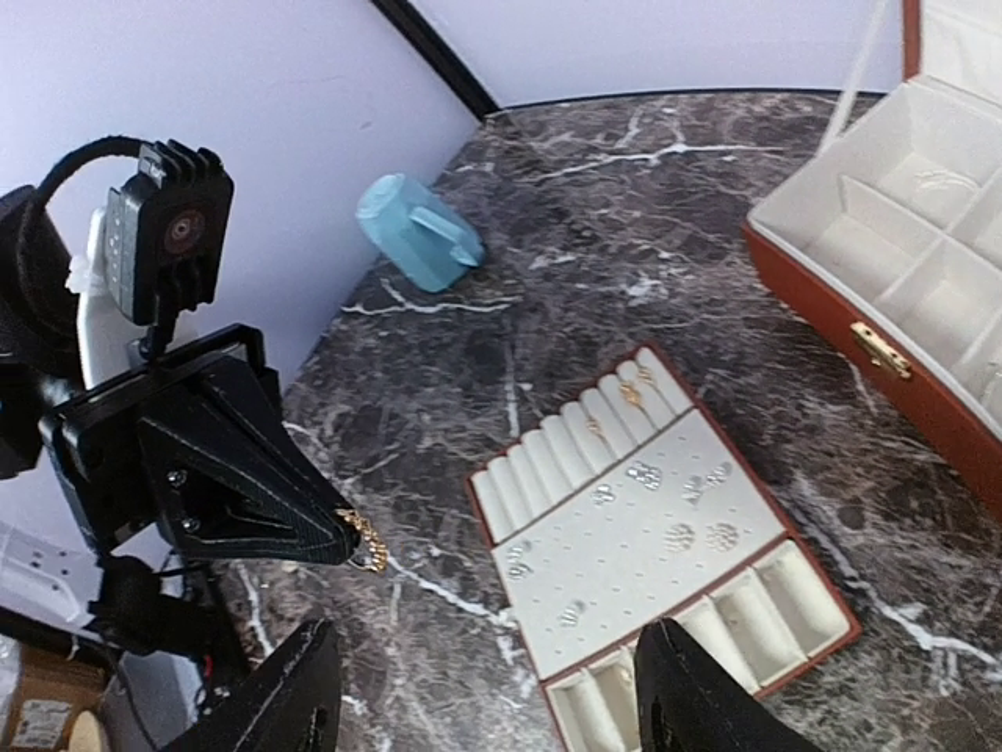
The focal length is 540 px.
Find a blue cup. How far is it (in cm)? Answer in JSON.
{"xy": [418, 234], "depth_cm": 48.8}
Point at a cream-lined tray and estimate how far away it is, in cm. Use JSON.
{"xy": [623, 516], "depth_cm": 27.8}
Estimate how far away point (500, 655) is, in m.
0.302
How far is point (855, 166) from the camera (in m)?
0.271
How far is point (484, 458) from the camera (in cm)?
39.2
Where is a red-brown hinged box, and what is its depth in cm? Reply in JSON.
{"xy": [879, 242], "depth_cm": 27.0}
